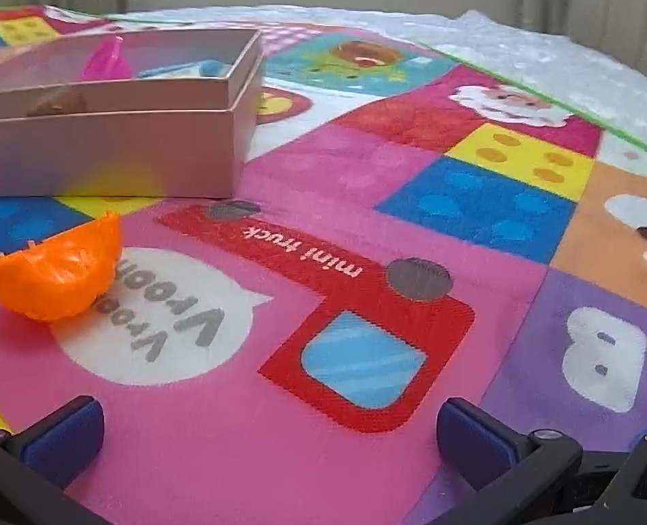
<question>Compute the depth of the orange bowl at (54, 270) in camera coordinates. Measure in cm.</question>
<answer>15.4cm</answer>
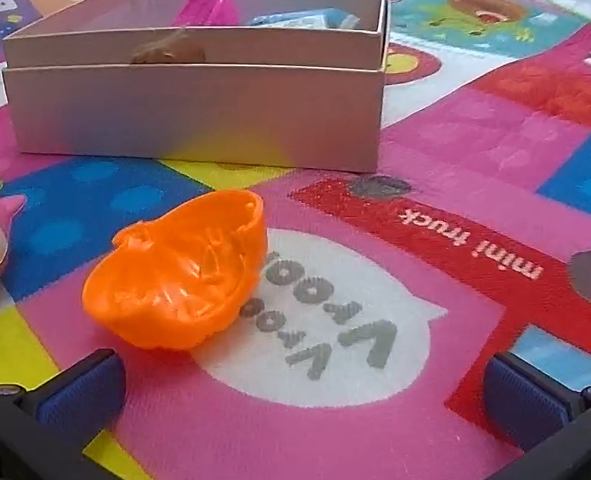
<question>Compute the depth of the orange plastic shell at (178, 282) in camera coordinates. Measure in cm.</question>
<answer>14.7cm</answer>
